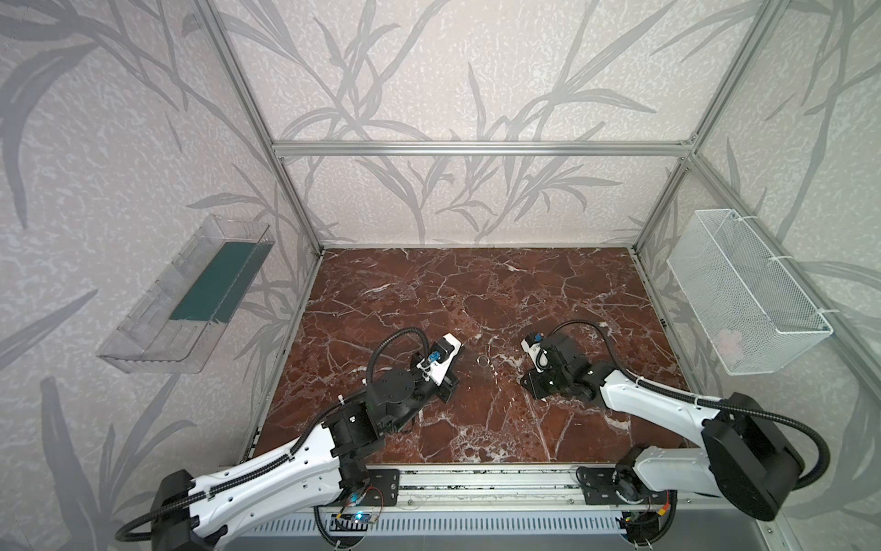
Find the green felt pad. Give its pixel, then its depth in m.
(224, 283), 0.655 m
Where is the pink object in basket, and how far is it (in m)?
(727, 338), 0.752 m
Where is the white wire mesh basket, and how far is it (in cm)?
(765, 330), 62.0 cm
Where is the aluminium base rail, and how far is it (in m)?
(424, 489), 0.767 m
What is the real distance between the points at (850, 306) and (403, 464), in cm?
93.6
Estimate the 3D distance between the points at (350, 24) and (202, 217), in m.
0.539
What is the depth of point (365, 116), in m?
0.911
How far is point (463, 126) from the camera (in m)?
0.940
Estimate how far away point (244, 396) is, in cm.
87.7
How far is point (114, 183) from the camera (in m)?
0.551
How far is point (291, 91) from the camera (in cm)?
85.8
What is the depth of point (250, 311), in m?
0.904
